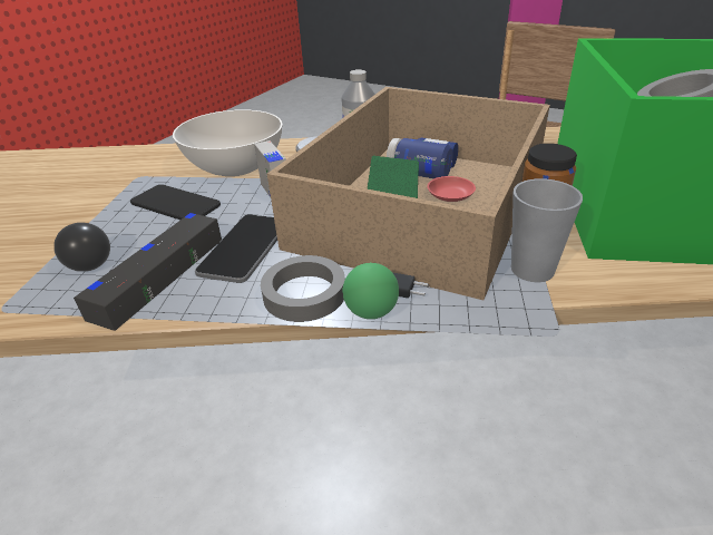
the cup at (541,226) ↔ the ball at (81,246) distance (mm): 583
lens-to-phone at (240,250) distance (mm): 731
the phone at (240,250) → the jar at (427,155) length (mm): 352
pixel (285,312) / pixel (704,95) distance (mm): 573
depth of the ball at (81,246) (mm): 678
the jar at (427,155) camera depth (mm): 856
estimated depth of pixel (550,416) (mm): 1520
